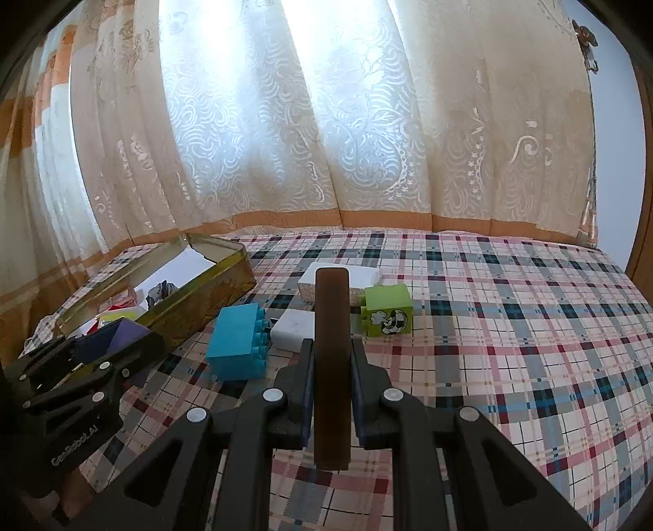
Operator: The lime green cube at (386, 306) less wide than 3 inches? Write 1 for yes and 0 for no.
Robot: 1
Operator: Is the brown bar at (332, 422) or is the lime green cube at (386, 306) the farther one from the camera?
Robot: The lime green cube.
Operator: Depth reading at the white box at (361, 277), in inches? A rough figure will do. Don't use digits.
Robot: Ten inches.
